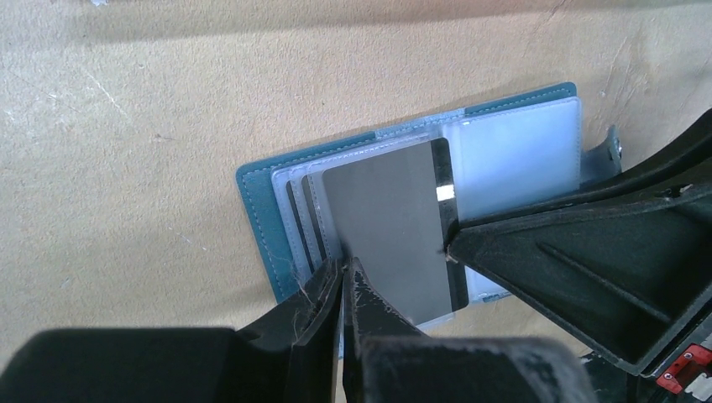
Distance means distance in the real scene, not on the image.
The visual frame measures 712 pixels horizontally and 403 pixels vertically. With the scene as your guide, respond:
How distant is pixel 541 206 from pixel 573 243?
2.1 centimetres

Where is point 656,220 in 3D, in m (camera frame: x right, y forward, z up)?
(0.106, 0.129, -0.006)

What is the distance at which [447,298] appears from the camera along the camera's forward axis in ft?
0.59

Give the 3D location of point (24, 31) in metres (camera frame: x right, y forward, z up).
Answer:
(-0.101, 0.107, 0.052)

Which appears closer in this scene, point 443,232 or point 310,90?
point 310,90

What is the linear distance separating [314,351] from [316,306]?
0.03 metres

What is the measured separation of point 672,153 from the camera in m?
0.14

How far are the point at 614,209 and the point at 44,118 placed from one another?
0.20 metres

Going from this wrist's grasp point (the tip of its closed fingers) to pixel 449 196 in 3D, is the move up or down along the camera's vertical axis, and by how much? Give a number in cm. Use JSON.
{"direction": "up", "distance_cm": 2.9}

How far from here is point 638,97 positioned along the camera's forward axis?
0.20 m

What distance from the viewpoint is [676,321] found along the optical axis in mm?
121

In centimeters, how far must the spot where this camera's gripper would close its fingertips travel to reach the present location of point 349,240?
1.2

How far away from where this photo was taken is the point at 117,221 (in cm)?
13.0

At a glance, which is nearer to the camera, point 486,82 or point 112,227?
point 112,227

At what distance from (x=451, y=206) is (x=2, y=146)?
0.16 metres

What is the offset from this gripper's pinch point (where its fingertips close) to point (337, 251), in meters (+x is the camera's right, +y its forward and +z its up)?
(-0.002, 0.007, 0.005)

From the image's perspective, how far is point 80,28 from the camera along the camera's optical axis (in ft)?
0.36

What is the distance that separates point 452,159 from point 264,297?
102mm

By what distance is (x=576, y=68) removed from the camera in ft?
0.58

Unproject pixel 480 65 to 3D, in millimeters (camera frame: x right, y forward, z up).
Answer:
(53, 161, 63)

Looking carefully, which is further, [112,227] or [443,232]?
[443,232]

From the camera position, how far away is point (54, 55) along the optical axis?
0.11 meters

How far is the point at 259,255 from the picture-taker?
0.496 feet

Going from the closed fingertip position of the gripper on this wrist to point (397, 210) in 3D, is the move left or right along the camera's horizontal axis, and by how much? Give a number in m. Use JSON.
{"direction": "right", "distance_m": 0.023}

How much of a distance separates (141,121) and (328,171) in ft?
0.22
